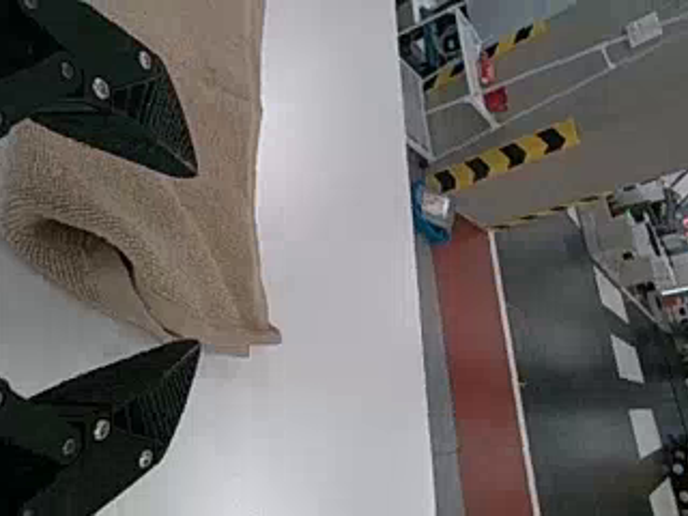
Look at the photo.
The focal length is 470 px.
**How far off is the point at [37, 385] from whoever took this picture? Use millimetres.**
It's roughly 225 mm from the lens.

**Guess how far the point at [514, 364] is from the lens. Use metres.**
Somewhere near 2.951 m.

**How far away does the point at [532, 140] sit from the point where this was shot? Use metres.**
I'd say 2.193 m.

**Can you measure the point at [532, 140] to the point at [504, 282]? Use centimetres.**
124.5 cm

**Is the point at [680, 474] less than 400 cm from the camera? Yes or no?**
no

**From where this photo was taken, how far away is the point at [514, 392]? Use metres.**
Maybe 2.828 m.

